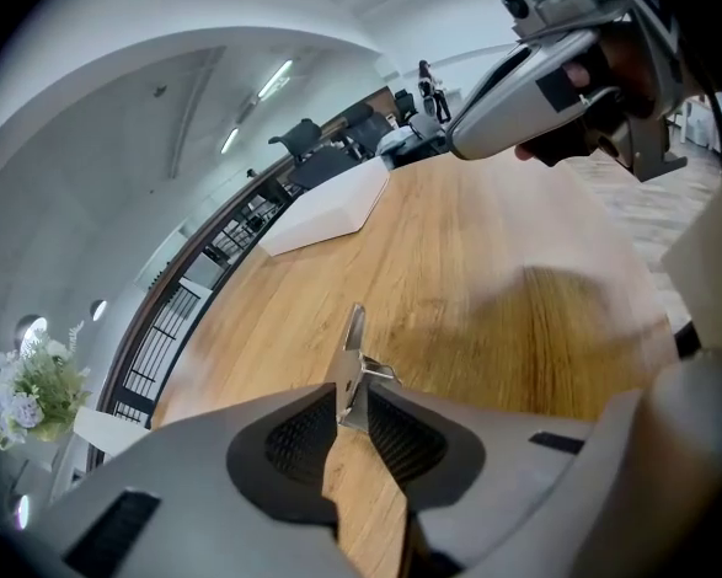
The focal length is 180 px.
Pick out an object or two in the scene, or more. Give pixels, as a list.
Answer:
- clip [353, 374]

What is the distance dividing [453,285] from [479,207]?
14.0 cm

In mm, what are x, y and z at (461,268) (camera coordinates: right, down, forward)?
(104, -21, 179)

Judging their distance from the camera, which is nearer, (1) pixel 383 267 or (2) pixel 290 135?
(1) pixel 383 267

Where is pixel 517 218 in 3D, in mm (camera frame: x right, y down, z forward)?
(186, -85, 178)

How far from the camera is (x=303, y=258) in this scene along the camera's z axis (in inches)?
14.95

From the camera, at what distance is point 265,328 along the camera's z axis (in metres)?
0.29

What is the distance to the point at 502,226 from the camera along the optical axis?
0.18 m

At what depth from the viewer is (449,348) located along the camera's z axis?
0.14m

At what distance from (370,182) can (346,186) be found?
0.05 meters

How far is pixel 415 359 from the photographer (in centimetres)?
14.8

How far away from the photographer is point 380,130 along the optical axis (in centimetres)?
152.4

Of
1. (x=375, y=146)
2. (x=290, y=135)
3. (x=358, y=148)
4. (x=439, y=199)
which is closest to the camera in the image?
(x=439, y=199)

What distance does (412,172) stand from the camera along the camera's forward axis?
15.52 inches

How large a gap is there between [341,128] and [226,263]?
5.41 meters

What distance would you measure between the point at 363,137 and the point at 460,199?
1.77m

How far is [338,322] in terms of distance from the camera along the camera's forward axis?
217mm

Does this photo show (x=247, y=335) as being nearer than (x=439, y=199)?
No
